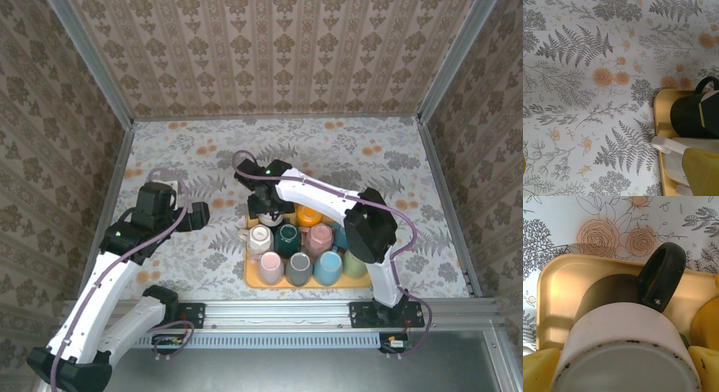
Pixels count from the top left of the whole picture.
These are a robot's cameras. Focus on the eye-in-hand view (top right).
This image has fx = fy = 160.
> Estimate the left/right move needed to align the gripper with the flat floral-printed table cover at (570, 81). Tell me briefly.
Approximately 60 millimetres to the left.
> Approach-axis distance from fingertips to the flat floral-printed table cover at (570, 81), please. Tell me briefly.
Something like 218 millimetres.
